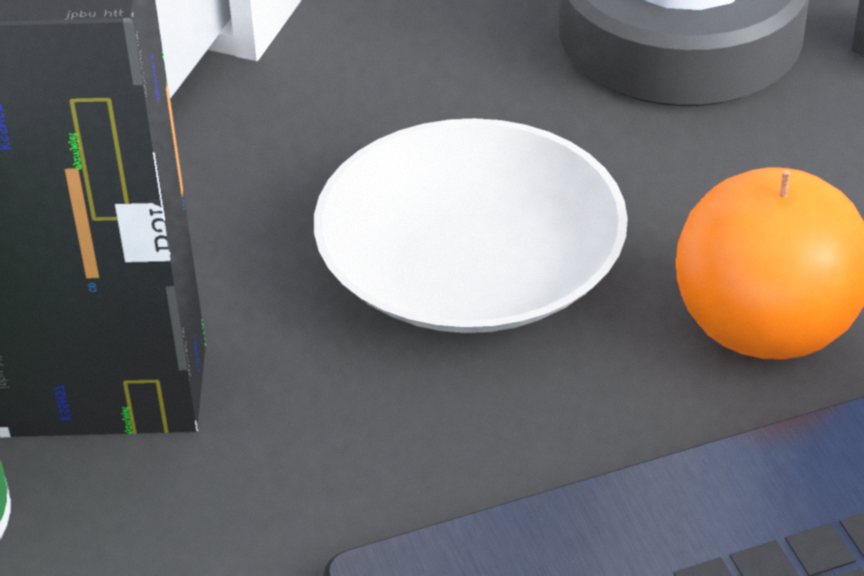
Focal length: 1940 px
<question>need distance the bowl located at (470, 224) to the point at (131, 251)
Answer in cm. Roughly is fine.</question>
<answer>17</answer>
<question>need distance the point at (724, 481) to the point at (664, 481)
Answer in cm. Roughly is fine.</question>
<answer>2</answer>
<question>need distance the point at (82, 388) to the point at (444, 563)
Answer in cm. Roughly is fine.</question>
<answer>14</answer>
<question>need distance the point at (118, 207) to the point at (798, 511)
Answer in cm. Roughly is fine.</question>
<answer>23</answer>
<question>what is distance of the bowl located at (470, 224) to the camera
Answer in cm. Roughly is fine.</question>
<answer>72</answer>
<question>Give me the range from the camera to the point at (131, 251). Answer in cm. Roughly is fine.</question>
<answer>60</answer>
